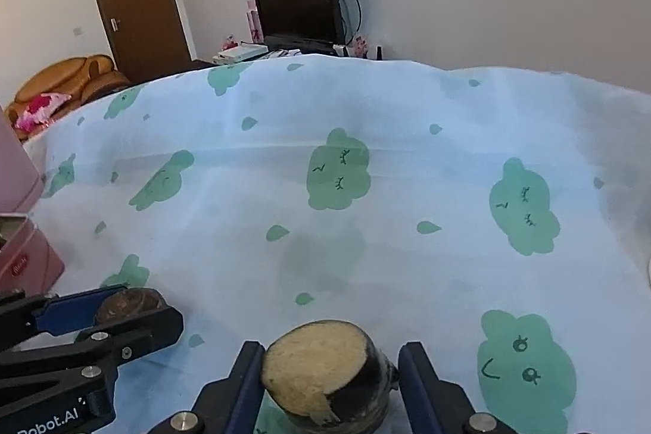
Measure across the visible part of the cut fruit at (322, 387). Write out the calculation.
True span ≈ 3.4 cm
Edge pixels: (288, 418), (373, 343)
Span in pixels = √((373 − 288)² + (418 − 343)²) = 113 px
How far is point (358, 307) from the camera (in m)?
0.17
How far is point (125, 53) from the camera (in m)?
3.15
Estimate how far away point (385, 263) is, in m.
0.18
